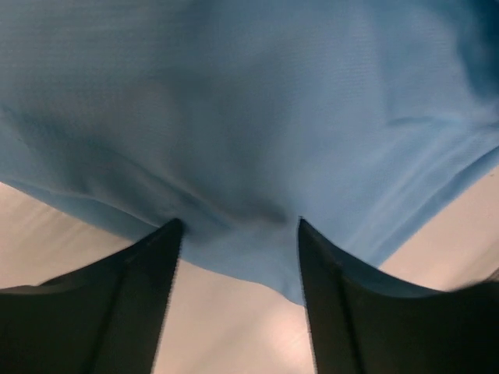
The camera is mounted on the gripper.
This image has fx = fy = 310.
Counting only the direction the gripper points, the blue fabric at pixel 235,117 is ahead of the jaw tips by 0.030 m.
